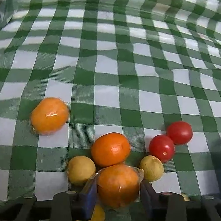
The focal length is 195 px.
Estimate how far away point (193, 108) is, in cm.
27.9
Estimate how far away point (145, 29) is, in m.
0.354
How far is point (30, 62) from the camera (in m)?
0.241
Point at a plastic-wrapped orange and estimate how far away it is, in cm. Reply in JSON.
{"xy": [118, 185], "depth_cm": 13.6}
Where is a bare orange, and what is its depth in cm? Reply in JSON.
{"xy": [111, 149], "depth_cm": 18.0}
